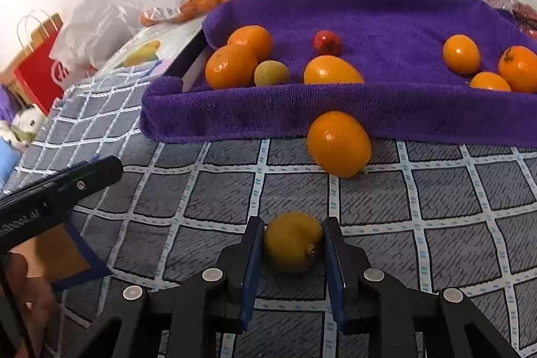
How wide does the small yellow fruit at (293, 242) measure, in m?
Approx. 0.023 m.
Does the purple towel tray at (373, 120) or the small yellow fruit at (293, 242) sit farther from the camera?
The purple towel tray.
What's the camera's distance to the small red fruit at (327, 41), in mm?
Approx. 200 mm.
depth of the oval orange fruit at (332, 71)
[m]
Approx. 0.156 m.
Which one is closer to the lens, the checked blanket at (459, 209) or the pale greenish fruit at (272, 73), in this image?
The checked blanket.
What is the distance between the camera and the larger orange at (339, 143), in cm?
Approx. 12.9 cm.
